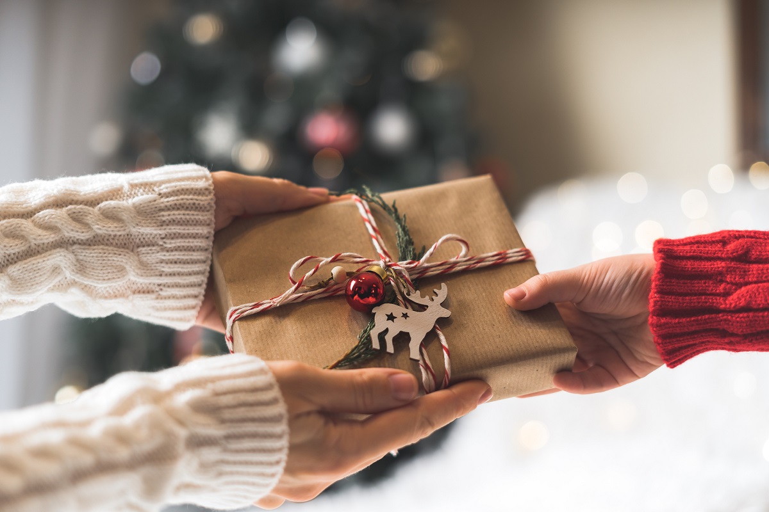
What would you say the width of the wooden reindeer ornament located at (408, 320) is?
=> 50 millimetres
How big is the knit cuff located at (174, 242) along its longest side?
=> 103 millimetres
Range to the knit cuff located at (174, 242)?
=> 573 millimetres
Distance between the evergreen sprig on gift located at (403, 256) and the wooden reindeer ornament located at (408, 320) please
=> 51 millimetres
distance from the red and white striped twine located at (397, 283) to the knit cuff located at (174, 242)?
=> 144 millimetres
